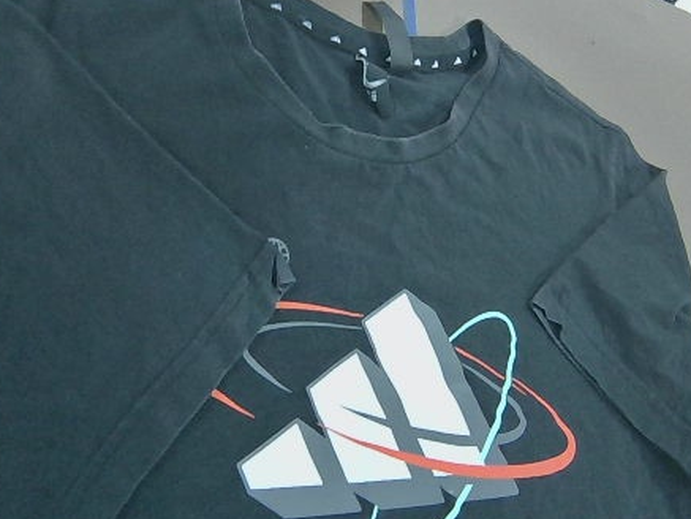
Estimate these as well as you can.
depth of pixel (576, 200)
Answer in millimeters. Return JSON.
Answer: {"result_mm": 518}
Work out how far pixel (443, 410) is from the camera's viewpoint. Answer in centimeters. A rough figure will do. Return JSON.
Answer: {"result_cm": 41}
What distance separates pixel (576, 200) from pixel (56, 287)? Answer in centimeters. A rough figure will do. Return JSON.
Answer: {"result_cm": 35}
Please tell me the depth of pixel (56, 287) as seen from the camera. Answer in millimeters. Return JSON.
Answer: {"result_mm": 317}
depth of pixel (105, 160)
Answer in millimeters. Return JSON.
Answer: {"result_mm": 343}
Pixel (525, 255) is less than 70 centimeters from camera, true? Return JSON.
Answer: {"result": true}
